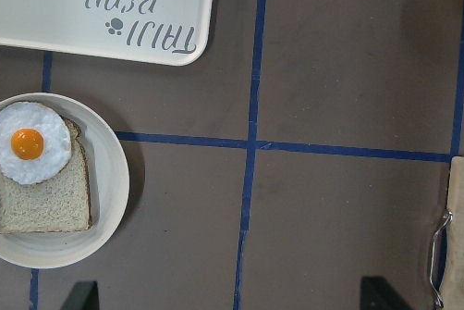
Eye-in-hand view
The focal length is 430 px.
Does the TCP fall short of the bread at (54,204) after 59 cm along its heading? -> No.
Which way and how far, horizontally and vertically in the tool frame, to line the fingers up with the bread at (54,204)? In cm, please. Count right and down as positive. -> (-17.2, 6.0)
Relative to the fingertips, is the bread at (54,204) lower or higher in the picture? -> Higher.
